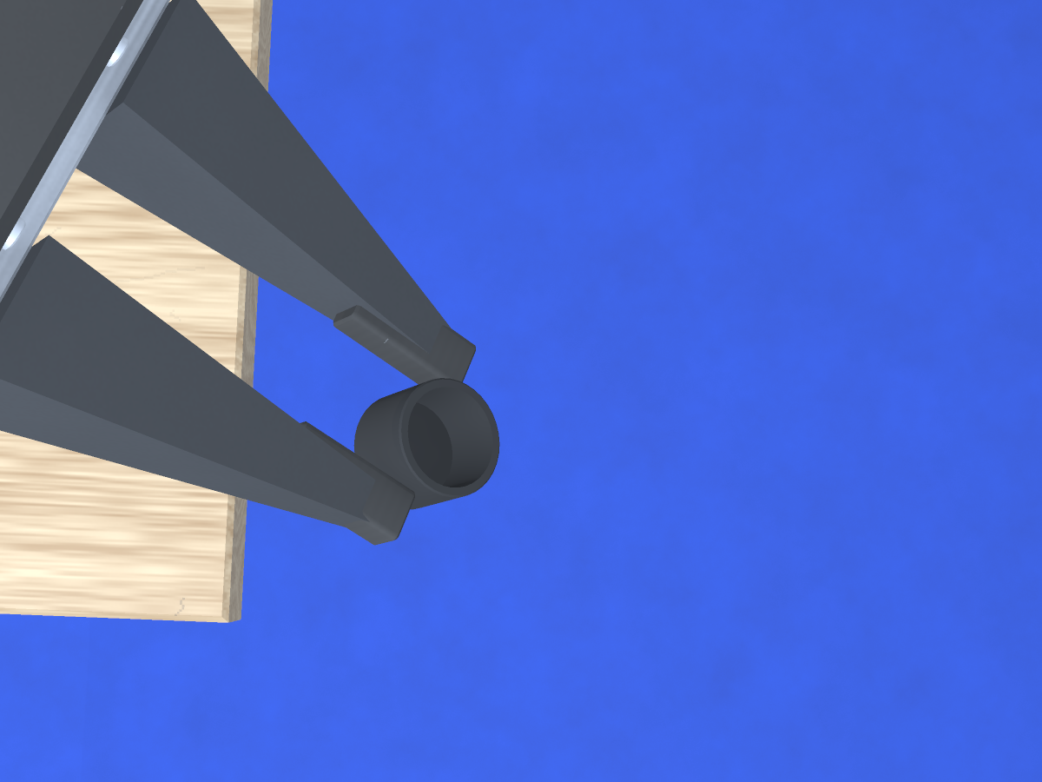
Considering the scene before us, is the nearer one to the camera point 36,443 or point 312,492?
point 312,492

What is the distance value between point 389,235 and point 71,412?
1300 millimetres

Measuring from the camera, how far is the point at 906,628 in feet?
5.023

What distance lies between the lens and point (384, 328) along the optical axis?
0.310 meters

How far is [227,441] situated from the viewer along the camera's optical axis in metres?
0.285

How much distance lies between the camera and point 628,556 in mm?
1538

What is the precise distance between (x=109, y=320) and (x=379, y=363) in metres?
1.281

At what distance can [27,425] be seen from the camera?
27.9 centimetres

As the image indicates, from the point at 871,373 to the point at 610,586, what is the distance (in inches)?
11.03

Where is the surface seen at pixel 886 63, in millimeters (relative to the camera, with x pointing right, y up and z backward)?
(308, 276, -1570)

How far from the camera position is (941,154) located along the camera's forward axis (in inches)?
61.56

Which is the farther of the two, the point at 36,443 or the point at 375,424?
the point at 36,443

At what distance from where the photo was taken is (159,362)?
278 mm

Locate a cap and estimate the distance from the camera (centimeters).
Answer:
(431, 440), 32.2 centimeters

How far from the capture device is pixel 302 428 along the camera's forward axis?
295 mm

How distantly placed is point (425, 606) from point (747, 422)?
1.004 feet

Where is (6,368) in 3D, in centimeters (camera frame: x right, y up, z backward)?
(-7.2, 0.3, -26.1)

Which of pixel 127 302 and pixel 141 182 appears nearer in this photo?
pixel 127 302
